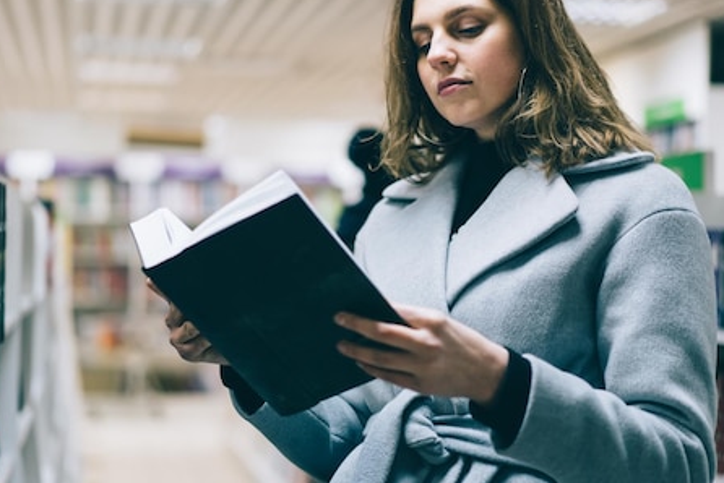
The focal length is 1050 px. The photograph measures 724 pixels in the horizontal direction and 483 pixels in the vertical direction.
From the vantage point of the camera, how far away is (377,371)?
3.44ft

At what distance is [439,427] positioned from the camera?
1.32 m

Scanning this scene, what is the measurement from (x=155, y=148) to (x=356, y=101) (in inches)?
135

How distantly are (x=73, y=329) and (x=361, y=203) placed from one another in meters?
7.65

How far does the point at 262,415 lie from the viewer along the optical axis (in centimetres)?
139

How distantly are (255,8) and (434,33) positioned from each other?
19.8 ft

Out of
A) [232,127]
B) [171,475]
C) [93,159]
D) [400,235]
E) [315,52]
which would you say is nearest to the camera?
[400,235]

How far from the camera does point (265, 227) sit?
1.03 metres

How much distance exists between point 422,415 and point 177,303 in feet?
1.18

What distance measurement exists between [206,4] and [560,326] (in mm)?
6291

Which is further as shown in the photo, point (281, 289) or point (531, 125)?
point (531, 125)

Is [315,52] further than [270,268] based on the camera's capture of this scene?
Yes

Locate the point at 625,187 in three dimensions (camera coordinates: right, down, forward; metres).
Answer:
(0.32, -0.07, 1.26)

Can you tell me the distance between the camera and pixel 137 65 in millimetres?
9584

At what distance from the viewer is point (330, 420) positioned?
4.76 feet

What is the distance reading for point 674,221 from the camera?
1206 millimetres

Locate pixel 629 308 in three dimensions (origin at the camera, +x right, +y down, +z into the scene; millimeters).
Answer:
(299, 76, 1174)

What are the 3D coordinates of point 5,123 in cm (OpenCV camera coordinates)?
(-456, -151, 1337)

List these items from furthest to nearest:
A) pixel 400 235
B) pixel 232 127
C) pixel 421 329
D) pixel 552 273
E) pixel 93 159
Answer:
pixel 232 127
pixel 93 159
pixel 400 235
pixel 552 273
pixel 421 329

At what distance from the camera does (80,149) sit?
13.4 m

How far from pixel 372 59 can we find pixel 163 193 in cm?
272

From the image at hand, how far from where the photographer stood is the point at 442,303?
1.31 m

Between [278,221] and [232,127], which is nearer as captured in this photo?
[278,221]
